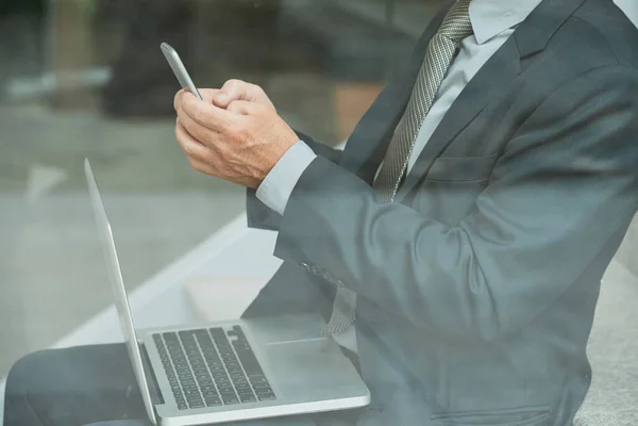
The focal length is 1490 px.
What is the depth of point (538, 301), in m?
1.502
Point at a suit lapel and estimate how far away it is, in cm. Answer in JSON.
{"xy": [467, 109], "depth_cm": 152.8}
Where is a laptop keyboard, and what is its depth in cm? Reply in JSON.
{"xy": [212, 367], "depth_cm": 167.1}
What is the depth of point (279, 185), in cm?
151.3
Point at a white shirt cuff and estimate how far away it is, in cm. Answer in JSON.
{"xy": [285, 177], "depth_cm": 150.9}
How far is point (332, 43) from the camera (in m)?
1.783
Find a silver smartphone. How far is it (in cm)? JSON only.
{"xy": [179, 69], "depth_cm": 154.9}
